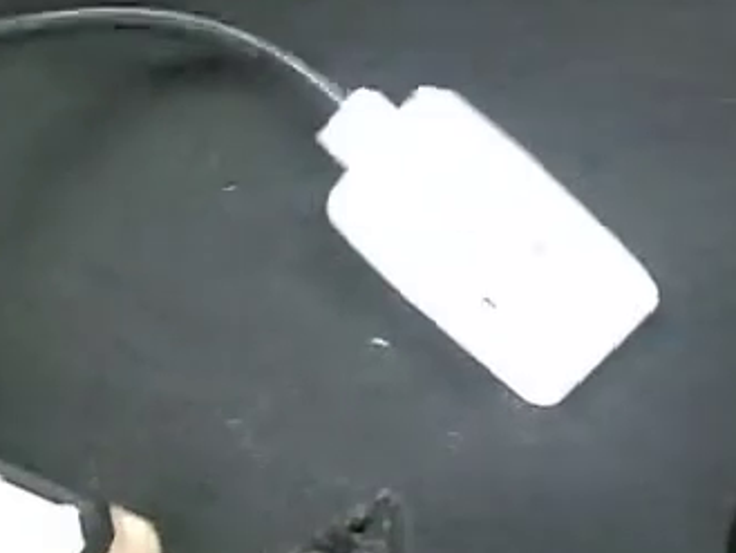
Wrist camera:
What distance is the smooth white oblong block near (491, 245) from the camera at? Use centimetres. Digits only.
18.2
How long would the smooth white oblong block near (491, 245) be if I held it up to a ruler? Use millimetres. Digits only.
67
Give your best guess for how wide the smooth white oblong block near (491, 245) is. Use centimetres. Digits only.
3.4
